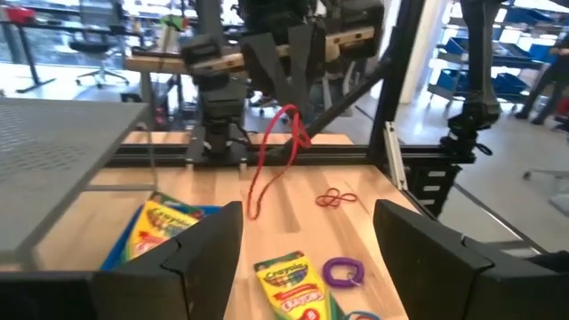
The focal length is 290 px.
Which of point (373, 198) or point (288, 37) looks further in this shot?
point (373, 198)

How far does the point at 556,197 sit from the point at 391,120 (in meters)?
2.647

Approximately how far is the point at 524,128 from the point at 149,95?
4755mm

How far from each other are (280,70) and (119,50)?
3.798m

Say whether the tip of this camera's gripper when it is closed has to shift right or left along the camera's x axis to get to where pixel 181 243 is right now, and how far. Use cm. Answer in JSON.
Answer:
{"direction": "left", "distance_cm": 3.6}

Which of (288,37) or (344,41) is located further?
(344,41)

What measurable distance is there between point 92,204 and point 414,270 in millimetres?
521

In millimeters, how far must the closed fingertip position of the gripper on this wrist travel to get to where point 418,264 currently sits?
42

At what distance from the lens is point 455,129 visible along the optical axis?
0.716 m

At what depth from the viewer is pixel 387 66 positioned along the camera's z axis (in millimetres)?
571

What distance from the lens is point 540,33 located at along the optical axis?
13.454 ft

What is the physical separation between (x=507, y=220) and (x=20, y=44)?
5089 mm

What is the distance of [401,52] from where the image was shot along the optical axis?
1.827 feet

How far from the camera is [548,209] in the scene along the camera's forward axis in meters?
2.184

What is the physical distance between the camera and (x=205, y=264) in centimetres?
6.8

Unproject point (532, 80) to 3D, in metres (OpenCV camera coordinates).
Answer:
(3.486, -1.170, 4.041)

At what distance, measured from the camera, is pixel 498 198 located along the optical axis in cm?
225.9

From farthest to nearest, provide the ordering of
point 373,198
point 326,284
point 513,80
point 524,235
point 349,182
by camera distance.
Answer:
1. point 513,80
2. point 524,235
3. point 349,182
4. point 373,198
5. point 326,284

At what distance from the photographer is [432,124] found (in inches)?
132.26

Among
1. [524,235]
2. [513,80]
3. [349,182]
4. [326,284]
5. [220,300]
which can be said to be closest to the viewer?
[220,300]

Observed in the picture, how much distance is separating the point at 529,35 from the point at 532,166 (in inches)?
98.11

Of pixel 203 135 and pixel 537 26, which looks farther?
pixel 537 26

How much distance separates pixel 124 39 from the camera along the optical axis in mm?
3214

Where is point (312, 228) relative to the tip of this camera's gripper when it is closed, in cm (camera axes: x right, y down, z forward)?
(3.1, 8.6, 35.0)

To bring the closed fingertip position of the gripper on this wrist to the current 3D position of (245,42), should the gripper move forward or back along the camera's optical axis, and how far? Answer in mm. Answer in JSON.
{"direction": "forward", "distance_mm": 133}

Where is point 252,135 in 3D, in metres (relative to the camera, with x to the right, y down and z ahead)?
(-0.086, -0.070, 0.745)

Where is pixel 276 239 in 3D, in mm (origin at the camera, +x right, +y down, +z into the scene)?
(-14, 114, 429)
